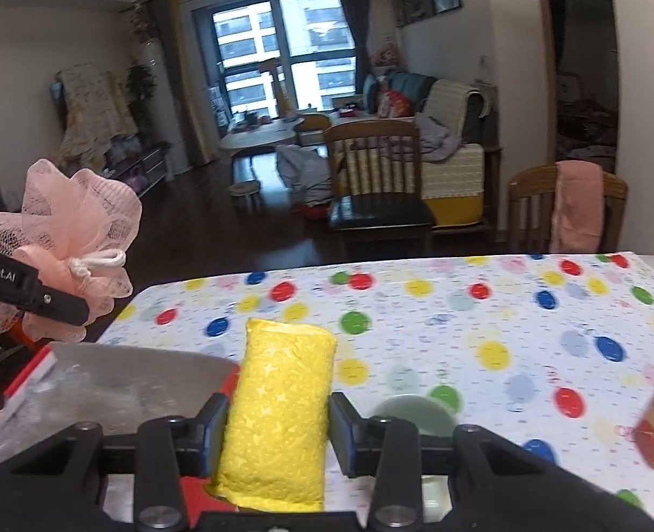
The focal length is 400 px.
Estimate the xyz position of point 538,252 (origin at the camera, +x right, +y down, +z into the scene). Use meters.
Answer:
(0.652, -0.056, 1.109)

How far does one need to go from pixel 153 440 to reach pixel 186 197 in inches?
156.46

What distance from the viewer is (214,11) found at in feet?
13.775

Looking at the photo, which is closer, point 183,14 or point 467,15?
point 467,15

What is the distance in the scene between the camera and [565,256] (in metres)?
0.643

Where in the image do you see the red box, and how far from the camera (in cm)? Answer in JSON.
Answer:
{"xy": [36, 371], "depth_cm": 38.0}

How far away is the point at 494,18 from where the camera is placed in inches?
64.54

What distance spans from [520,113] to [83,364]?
87.02 inches

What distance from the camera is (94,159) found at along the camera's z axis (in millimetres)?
3135

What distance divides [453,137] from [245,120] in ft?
9.139

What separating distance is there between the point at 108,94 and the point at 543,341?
4269mm

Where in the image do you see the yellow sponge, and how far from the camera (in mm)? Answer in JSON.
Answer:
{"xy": [280, 415], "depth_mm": 117}

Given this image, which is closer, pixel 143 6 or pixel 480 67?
pixel 480 67

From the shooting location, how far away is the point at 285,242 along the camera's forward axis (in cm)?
255.7

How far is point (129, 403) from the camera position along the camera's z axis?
402 mm

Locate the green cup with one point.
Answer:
(411,415)

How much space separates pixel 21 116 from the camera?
2.291m

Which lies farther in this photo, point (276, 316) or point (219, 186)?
point (219, 186)

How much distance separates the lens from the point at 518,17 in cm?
161.8

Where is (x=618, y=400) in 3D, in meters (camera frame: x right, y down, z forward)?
(0.355, 0.145, 0.365)

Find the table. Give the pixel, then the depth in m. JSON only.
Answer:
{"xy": [475, 329], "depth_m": 0.513}
